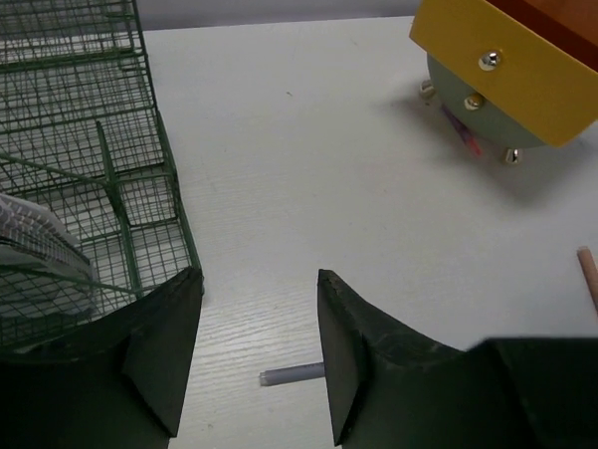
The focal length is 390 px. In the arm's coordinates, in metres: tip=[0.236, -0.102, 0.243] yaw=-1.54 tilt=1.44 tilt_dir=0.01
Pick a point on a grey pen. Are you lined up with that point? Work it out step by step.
Grey pen: pixel (311, 370)
Going straight down, the gripper lands at: (233, 388)
Error right in the picture ≈ 0.072 m
Error up in the picture ≈ 0.017 m
Picture right, in the arm's axes = (cos(yaw), sin(yaw)) = (cos(-1.54), sin(-1.54)) = (0.031, -1.000)
Picture up, in the arm's axes = (-sin(yaw), cos(yaw)) = (1.000, 0.031)
Move = error right * picture right + error up * picture up = 0.072 * (0.031, -1.000) + 0.017 * (1.000, 0.031) = (0.019, -0.071) m
New position = tip + move = (0.236, -0.102) + (0.019, -0.071) = (0.255, -0.173) m
Distance to move = sqrt(0.019^2 + (-0.071)^2) = 0.073 m
Lined up (within 0.02 m)? 0.073 >= 0.02, so no
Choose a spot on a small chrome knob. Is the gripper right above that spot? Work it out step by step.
Small chrome knob: pixel (491, 60)
Going straight down, the gripper lands at: (233, 388)
Error right in the picture ≈ 0.244 m
Error up in the picture ≈ 0.302 m
Picture right, in the arm's axes = (cos(yaw), sin(yaw)) = (cos(-1.54), sin(-1.54)) = (0.031, -1.000)
Picture up, in the arm's axes = (-sin(yaw), cos(yaw)) = (1.000, 0.031)
Move = error right * picture right + error up * picture up = 0.244 * (0.031, -1.000) + 0.302 * (1.000, 0.031) = (0.310, -0.235) m
New position = tip + move = (0.236, -0.102) + (0.310, -0.235) = (0.546, -0.337) m
Distance to move = sqrt(0.310^2 + (-0.235)^2) = 0.389 m
Lined up (within 0.02 m)? 0.389 >= 0.02, so no
